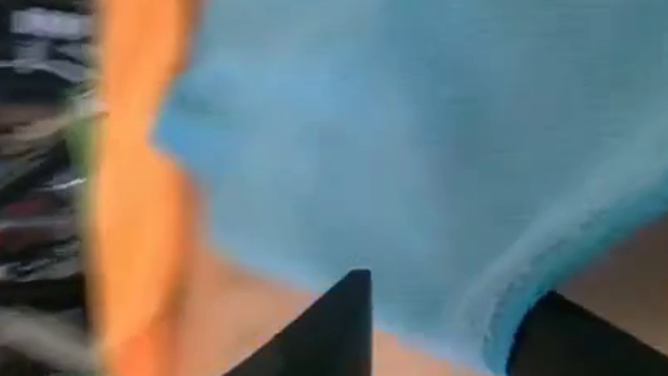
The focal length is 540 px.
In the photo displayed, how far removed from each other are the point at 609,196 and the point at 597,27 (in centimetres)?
3.7

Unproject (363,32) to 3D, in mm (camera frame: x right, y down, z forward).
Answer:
(11, -53, 185)

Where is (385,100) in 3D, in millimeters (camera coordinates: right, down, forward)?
(17, -29, 175)

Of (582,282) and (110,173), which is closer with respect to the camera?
(582,282)

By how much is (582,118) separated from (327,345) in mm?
80

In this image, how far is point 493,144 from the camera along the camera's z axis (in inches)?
5.35

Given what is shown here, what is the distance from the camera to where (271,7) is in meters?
0.243

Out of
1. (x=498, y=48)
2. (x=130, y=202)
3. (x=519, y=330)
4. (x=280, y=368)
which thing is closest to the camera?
(x=280, y=368)

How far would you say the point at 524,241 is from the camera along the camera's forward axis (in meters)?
0.123

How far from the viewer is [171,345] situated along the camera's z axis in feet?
1.333

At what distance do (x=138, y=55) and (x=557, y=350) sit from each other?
14.04 inches

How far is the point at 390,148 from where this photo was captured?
0.565 feet

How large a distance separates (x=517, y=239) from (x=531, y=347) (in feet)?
0.154

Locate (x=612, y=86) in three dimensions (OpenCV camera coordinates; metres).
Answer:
(0.060, -0.022, 0.108)

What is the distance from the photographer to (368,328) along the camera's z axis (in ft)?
0.280

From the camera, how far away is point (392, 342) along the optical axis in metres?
0.176

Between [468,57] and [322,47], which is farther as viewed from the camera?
[322,47]

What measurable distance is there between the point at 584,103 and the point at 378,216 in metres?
0.081

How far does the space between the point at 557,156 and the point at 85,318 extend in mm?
644

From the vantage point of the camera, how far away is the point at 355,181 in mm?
189

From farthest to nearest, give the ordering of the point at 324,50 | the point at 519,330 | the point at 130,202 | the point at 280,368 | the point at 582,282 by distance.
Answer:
the point at 130,202 → the point at 324,50 → the point at 582,282 → the point at 519,330 → the point at 280,368

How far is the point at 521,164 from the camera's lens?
129 mm

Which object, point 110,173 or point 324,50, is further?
point 110,173
